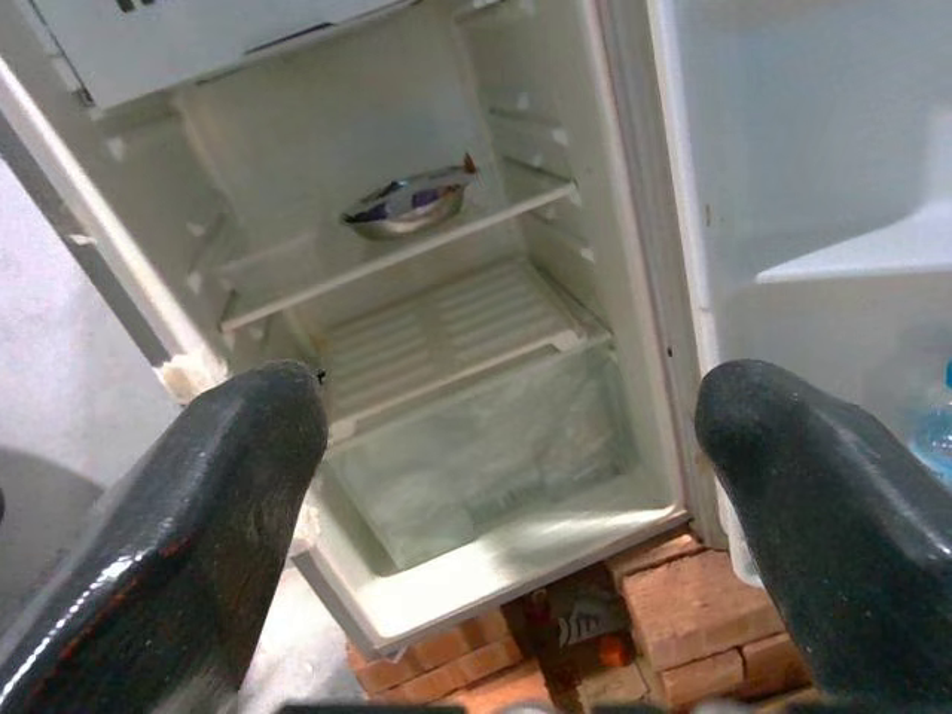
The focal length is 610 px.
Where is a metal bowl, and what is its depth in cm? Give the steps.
Pixel: (399, 204)
Edges: (351, 227), (476, 177)
Apparent size = sqrt((476 - 351)^2 + (227 - 177)^2) = 135 px
Real size: about 13.8 cm
Distance = focal length * real size / apparent size = 610 * 13.8 / 135 = 62.4 cm
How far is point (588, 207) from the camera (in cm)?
59.9
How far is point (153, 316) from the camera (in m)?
0.476
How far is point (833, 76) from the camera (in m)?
0.381
